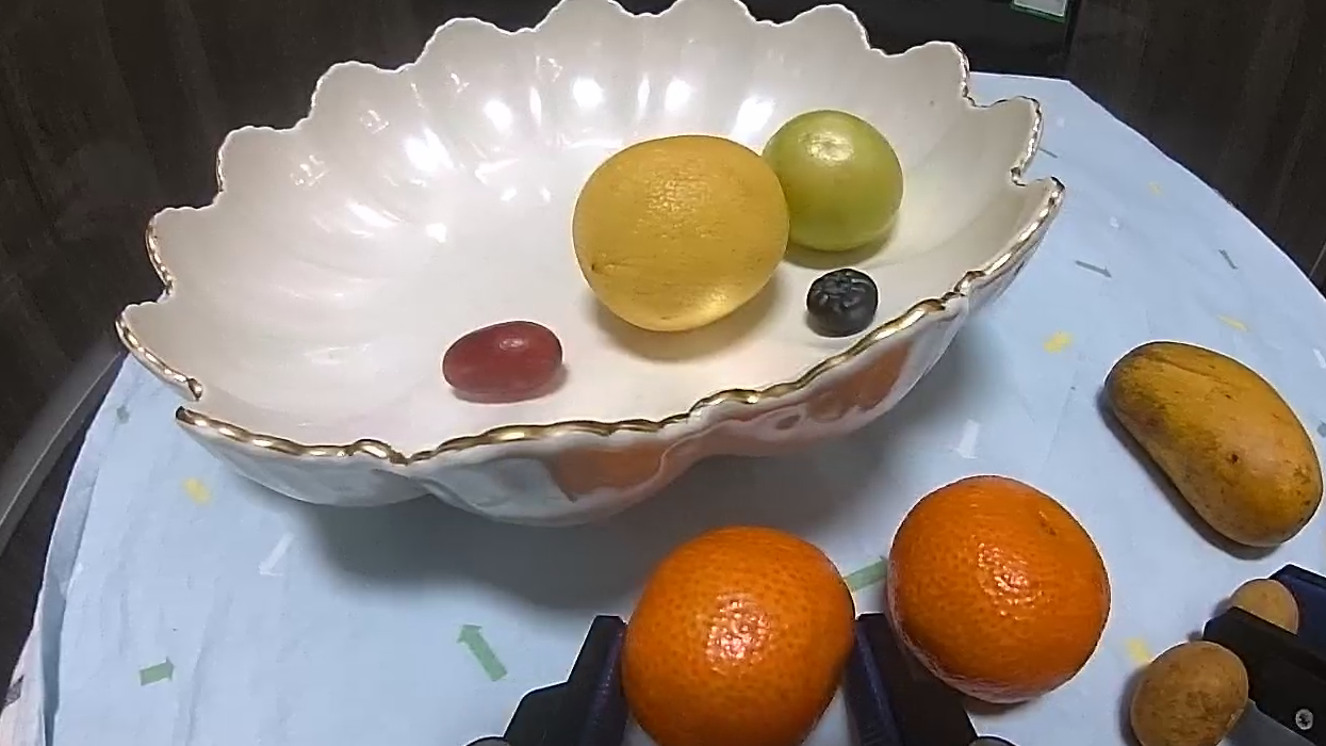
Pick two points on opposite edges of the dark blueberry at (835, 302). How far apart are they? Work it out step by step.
Actual span ≈ 2.0 cm
Edge pixels: (808, 306), (878, 298)
Apparent span = sqrt((878 - 808)^2 + (306 - 298)^2) = 70 px
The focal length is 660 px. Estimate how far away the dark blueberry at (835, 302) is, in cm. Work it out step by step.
Distance from the camera = focal length * actual span / apparent span = 660 * 2.0 / 70 = 18.9 cm
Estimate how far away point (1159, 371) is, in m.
0.157
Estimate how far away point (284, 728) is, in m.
0.114
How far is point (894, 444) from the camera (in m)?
0.170
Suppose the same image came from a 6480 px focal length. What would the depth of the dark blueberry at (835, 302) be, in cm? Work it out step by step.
Distance from the camera = focal length * actual span / apparent span = 6480 * 2.0 / 70 = 185.1 cm
